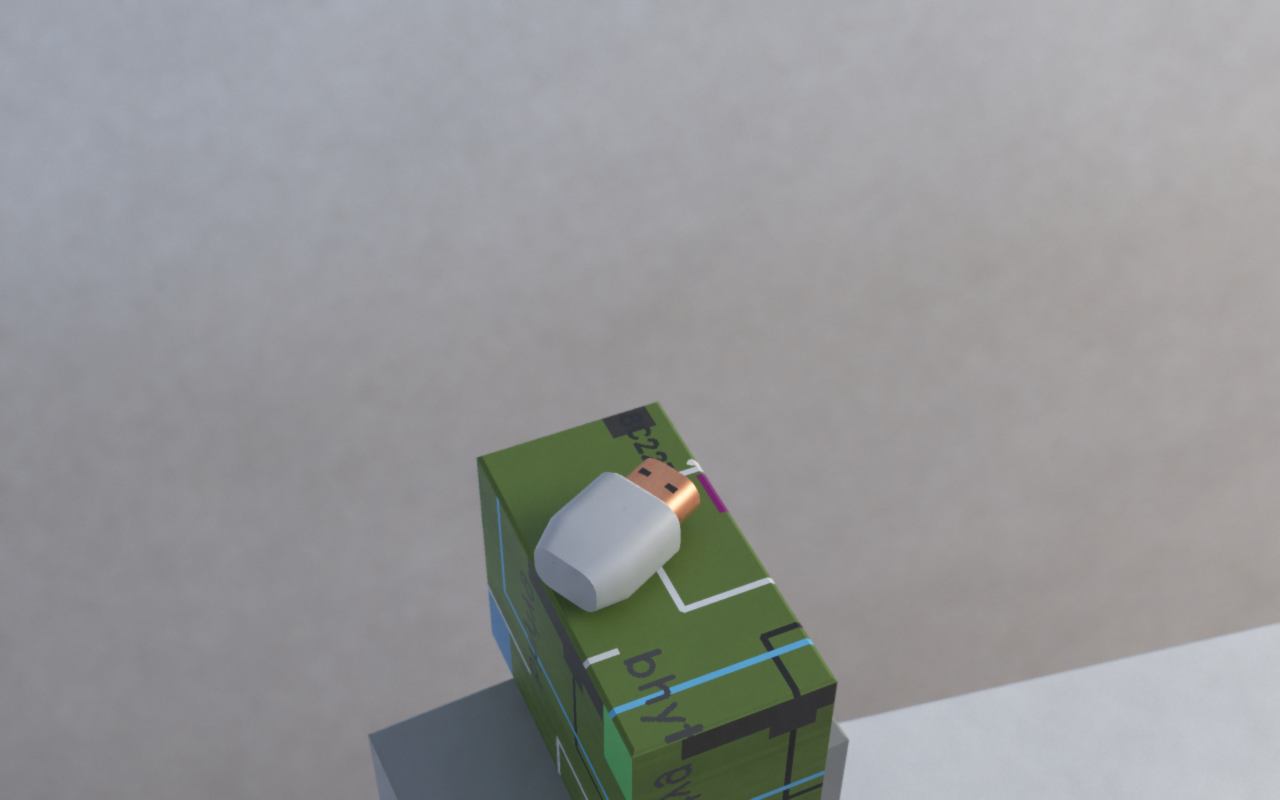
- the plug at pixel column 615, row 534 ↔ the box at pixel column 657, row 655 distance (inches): 0.8
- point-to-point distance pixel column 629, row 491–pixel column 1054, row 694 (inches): 13.5
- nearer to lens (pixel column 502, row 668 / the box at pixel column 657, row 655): box at pixel column 657, row 655
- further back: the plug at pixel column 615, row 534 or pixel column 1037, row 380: pixel column 1037, row 380
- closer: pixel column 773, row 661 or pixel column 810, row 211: pixel column 773, row 661
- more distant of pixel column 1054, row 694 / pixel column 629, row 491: pixel column 1054, row 694
